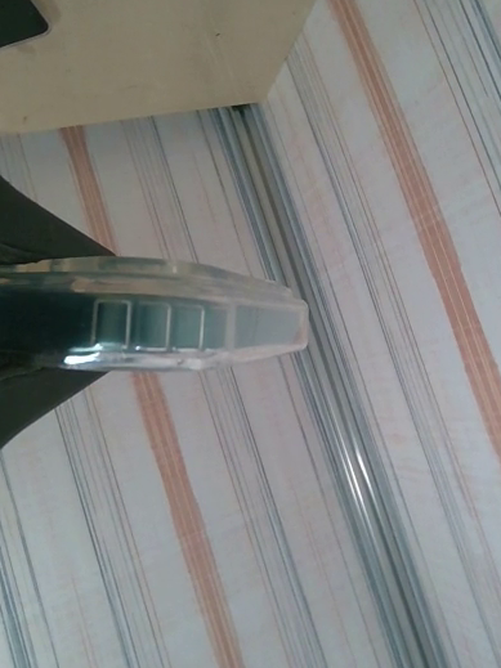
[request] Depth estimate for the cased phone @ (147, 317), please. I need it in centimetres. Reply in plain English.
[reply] About 6.9 cm from the camera.
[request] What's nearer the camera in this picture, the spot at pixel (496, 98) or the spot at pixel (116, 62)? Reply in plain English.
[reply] The closer one is the spot at pixel (496, 98).
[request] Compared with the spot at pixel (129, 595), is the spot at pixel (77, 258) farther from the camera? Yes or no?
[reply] No.
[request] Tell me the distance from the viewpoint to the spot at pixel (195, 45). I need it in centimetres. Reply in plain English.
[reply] Estimated at 55.6 cm.
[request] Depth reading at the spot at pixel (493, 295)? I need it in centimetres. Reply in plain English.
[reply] Roughly 43.7 cm.
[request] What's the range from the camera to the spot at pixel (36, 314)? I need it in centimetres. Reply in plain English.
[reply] Roughly 7.0 cm.
